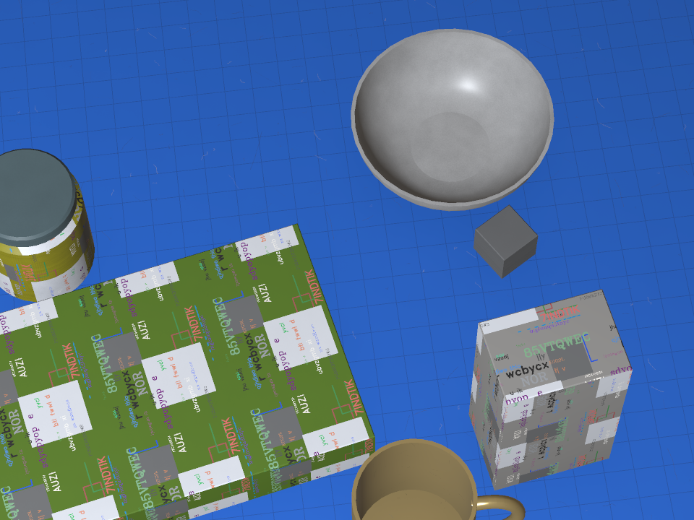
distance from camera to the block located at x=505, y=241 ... 1.79 m
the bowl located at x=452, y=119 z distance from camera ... 1.87 m
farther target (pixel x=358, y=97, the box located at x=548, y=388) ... Pixel x=358, y=97
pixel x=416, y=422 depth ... 1.76 m
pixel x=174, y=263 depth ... 1.76 m
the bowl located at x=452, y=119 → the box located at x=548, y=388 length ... 0.35 m
